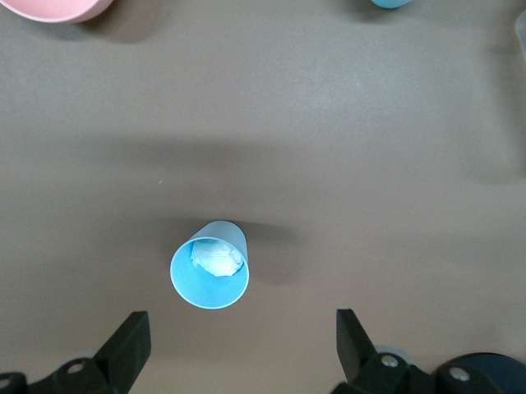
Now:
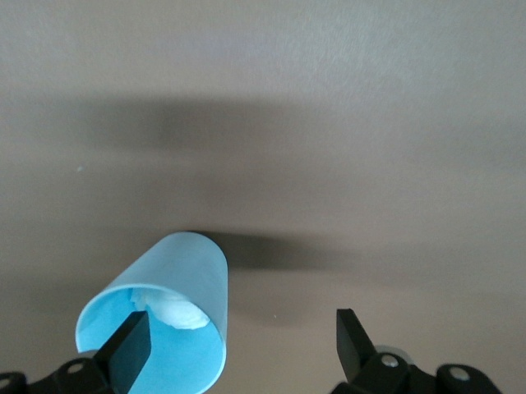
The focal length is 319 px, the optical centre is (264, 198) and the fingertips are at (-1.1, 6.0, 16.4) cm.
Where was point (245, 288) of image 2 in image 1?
[256, 258]
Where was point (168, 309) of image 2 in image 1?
[212, 264]
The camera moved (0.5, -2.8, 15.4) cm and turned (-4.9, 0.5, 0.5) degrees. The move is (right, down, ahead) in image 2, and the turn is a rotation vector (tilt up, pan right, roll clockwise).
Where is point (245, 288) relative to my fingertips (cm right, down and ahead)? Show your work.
Match in image 1: (256, 258)
Lens distortion: small
Corrected for the turn = (256, 258) rotated by (4.9, -0.5, -0.5) degrees = (254, 230)
Shift in y = 230 - 288 = -58 px
Pixels from centre = 230 - 198 = 32 px
Depth = (focal length * move down - pixels from centre * move ahead) / shift = (319 * (-2.8) - 32 * 15.4) / (-58) = (-893.2 - 492.8) / (-58) = -1386 / (-58) = 23.9 cm
Right of the camera = (x - centre x) * depth / focal length = (245 - 264) * 23.9 / 319 = -1.4 cm
Down from the camera = (y - centre y) * depth / focal length = (288 - 198) * 23.9 / 319 = 6.7 cm
Offset = (right, down, depth) - fingertips = (-1.4, 6.7, 23.9) - (-1.1, 6.0, 16.4) = (-0.3, 0.7, 7.5) cm
If I closed now, would that point be between the fingertips? no
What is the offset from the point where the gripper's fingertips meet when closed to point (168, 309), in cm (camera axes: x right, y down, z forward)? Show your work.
Match in image 1: (212, 264)
Lens distortion: small
Corrected for the turn = (212, 264) rotated by (4.9, -0.5, -0.5) degrees = (210, 237)
Shift in y = 237 - 309 = -72 px
Pixels from centre = 237 - 198 = 39 px
Depth = (focal length * move down - pixels from centre * move ahead) / shift = (319 * (-2.8) - 39 * 15.4) / (-72) = (-893.2 - 600.6) / (-72) = -1493.8 / (-72) = 20.7 cm
Right of the camera = (x - centre x) * depth / focal length = (168 - 264) * 20.7 / 319 = -6.2 cm
Down from the camera = (y - centre y) * depth / focal length = (309 - 198) * 20.7 / 319 = 7.2 cm
Offset = (right, down, depth) - fingertips = (-6.2, 7.2, 20.7) - (-1.1, 6.0, 16.4) = (-5.1, 1.2, 4.3) cm
If I closed now, would that point be between the fingertips? no
